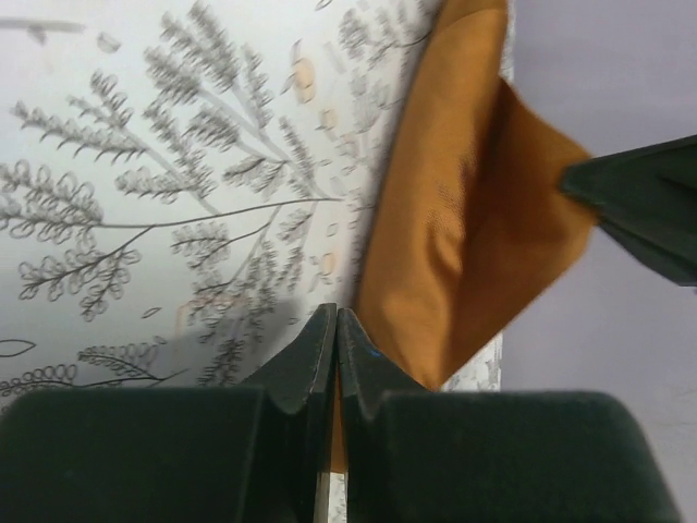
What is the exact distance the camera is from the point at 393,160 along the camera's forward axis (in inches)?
7.63

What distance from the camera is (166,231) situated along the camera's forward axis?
10.6 centimetres

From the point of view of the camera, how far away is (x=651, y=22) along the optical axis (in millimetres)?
382

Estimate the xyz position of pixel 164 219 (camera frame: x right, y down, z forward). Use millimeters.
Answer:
(-43, -11, 105)

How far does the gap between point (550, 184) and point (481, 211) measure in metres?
0.036

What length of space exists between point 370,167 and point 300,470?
0.506ft

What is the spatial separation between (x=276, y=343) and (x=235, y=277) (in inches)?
1.26

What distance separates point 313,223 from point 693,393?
20.70 inches

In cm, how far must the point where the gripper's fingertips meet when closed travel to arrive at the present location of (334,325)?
2.6

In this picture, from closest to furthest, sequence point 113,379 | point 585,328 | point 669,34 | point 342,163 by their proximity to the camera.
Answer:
point 113,379
point 342,163
point 669,34
point 585,328

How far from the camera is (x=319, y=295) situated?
168mm

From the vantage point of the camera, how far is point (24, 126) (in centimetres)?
7.8

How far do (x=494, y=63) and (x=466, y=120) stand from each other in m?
0.043

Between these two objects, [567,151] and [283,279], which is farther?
[567,151]

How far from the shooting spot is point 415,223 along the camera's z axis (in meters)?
0.177

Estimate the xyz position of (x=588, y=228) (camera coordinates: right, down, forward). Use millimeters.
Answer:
(107, -16, 181)

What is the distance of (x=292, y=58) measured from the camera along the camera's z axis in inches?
5.45

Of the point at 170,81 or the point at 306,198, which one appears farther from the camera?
the point at 306,198

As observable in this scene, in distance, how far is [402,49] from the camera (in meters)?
0.205

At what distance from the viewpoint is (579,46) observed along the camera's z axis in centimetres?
41.3

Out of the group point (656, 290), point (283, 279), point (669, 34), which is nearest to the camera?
point (283, 279)

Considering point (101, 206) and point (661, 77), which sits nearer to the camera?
point (101, 206)

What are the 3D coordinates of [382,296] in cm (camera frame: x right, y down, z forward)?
(1.7, 1.2, 17.1)

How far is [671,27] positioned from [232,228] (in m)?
0.459

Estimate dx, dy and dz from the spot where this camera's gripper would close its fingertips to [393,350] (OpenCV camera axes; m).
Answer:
(0.022, 0.015, 0.017)

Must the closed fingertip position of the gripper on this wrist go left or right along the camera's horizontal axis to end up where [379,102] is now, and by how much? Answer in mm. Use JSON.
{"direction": "right", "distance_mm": 19}

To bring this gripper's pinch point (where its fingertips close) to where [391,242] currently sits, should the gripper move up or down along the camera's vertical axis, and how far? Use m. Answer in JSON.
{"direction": "up", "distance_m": 0.028}
